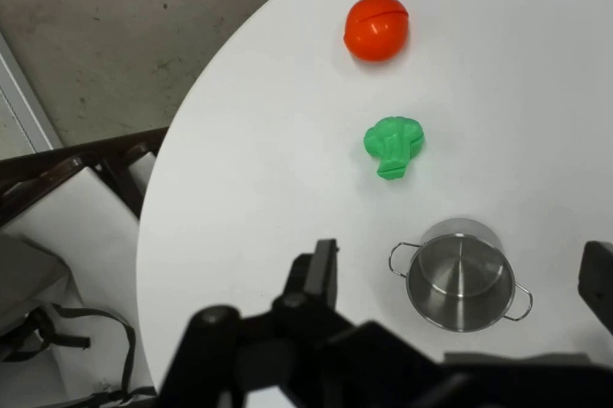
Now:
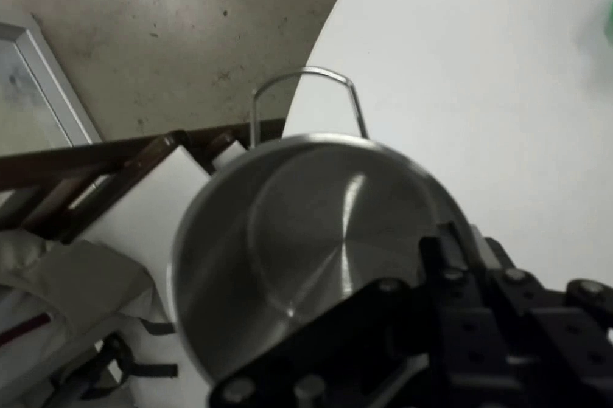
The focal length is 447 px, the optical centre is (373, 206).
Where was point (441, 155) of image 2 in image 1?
[262, 220]
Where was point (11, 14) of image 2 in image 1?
out of view
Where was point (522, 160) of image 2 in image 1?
[317, 231]
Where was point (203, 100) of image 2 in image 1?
[143, 86]
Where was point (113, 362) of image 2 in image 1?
[36, 331]
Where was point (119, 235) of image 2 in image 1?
[38, 231]
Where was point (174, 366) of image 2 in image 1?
[87, 339]
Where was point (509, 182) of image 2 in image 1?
[308, 245]
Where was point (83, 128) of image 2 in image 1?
[27, 103]
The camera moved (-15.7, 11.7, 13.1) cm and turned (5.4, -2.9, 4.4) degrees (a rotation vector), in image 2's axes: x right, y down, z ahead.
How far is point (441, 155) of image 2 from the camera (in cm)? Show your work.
In image 1: (262, 220)
Lens distortion: small
With the camera's turn undone = (262, 220) rotated by (-5.4, 2.9, -4.4) degrees = (288, 270)
Parallax in x = 288 − 441 = -153 px
Pixels from centre = 288 − 373 = -85 px
Depth = (focal length × move right − pixels from centre × move ahead) / parallax = (447 × (-15.7) − (-85) × 13.1) / (-153) = (-7017.9 − (-1113.5)) / (-153) = -5904.4 / (-153) = 38.6 cm
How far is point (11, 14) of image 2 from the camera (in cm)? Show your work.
In image 1: out of view, so can't triangulate
Depth ≈ 123.0 cm
